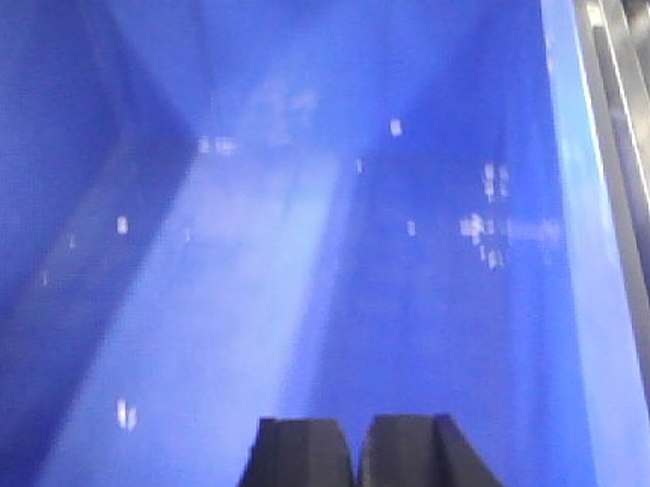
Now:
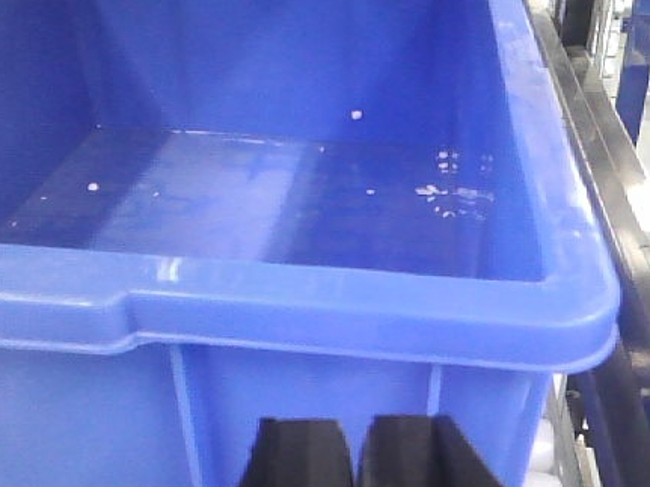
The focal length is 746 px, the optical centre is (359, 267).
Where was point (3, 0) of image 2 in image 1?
[14, 45]
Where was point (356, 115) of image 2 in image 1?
[396, 130]
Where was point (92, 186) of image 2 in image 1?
[122, 225]
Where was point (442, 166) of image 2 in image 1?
[489, 192]
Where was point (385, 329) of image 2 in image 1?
out of view
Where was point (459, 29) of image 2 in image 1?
[512, 46]
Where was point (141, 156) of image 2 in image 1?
[169, 180]
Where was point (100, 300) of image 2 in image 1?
out of view
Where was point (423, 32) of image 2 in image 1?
[471, 45]
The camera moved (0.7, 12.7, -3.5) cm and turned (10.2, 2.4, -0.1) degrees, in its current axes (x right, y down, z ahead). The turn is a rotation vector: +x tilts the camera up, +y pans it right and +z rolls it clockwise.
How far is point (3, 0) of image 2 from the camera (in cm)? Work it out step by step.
Match in image 1: (14, 45)
Lens distortion: small
Without the rotation = (14, 45) rotated by (-10.2, -2.4, 0.1) degrees = (-11, 180)
Disparity in y = 180 - 0 = 180 px
Pixels from centre = 180 - 267 = -87 px
Depth = (focal length * move down - pixels from centre * move ahead) / disparity = (746 * 12.7 - (-87) * (-3.5)) / 180 = (9474.2 - 304.5) / 180 = 9169.7 / 180 = 50.9 cm
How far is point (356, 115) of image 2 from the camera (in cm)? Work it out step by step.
Match in image 1: (396, 130)
Lens distortion: small
Without the rotation = (396, 130) rotated by (-10.2, -2.4, 0.1) degrees = (364, 264)
Disparity in y = 264 - 115 = 149 px
Pixels from centre = 264 - 267 = -3 px
Depth = (focal length * move down - pixels from centre * move ahead) / disparity = (746 * 12.7 - (-3) * (-3.5)) / 149 = (9474.2 - 10.5) / 149 = 9463.7 / 149 = 63.5 cm
